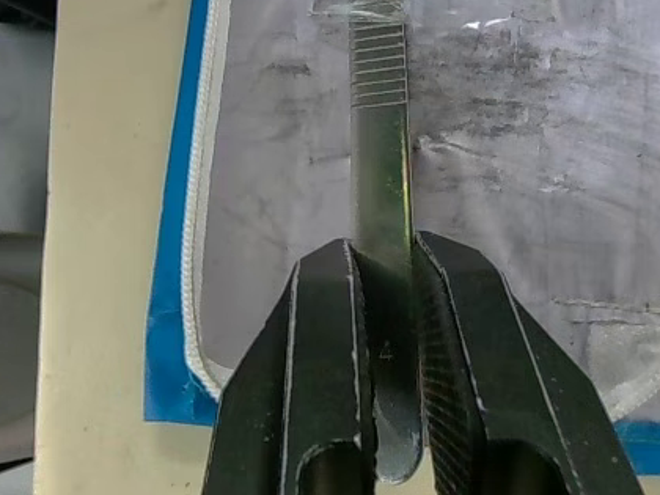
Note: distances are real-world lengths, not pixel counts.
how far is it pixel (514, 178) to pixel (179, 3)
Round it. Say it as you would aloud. Seven centimetres.
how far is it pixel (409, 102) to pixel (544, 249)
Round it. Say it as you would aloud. Three centimetres.
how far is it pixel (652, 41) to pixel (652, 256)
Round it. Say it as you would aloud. Four centimetres.
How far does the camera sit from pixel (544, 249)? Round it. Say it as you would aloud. Eleven centimetres.
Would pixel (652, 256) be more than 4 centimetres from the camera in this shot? Yep.
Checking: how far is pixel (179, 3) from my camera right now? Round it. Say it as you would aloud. Twelve centimetres.
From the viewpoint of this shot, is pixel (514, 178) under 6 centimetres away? Nope.
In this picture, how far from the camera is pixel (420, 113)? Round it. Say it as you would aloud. Eleven centimetres.
